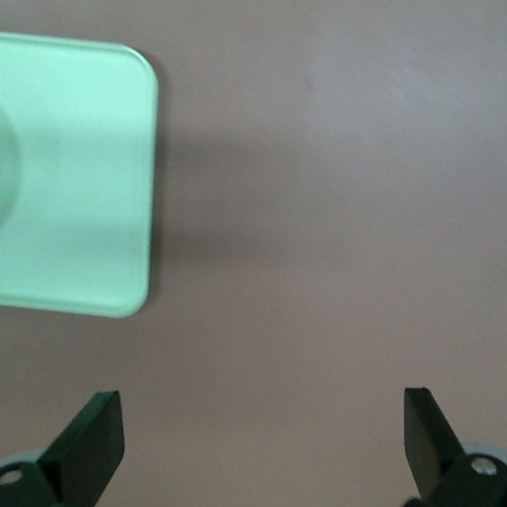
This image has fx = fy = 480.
- the tray near (x=65, y=109) separation from fingertips: 16 inches
